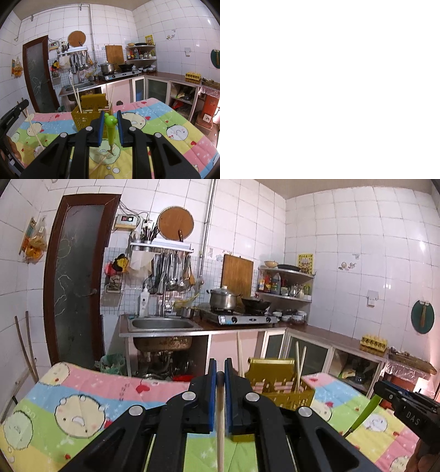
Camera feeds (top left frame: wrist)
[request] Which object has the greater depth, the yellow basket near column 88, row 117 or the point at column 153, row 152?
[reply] yellow basket near column 88, row 117
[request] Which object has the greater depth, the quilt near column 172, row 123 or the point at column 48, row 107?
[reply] point at column 48, row 107
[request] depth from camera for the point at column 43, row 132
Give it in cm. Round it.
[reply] 32
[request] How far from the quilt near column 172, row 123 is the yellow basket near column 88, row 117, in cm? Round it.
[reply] 35
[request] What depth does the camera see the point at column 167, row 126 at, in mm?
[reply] 277
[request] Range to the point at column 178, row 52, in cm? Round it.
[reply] 118
